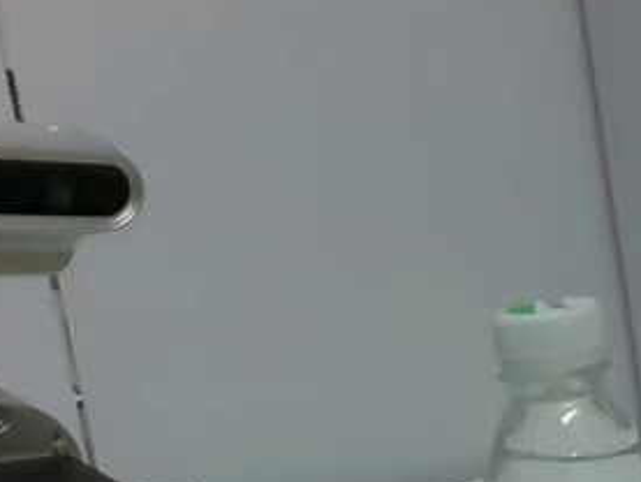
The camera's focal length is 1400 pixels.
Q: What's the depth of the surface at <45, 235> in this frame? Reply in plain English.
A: Roughly 16.4 inches.
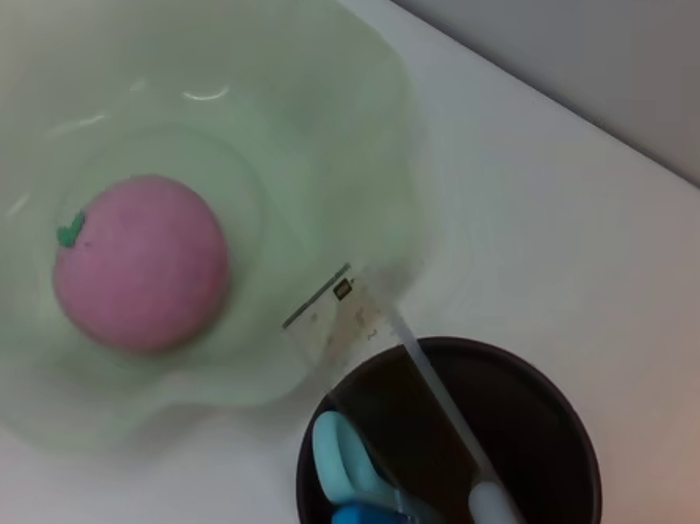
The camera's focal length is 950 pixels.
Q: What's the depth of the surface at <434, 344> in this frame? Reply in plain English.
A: Roughly 11.0 inches.
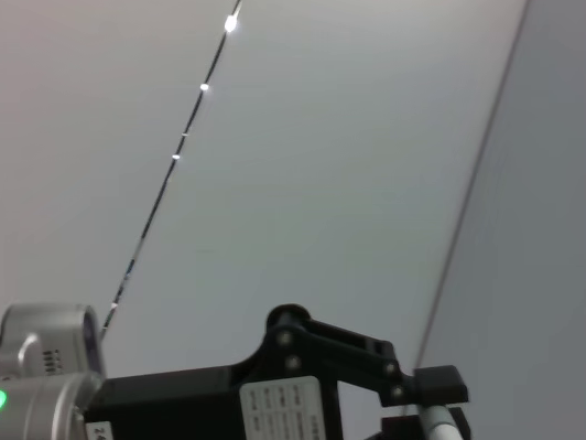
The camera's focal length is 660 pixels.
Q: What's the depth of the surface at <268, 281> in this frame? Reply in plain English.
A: Roughly 29.1 inches.
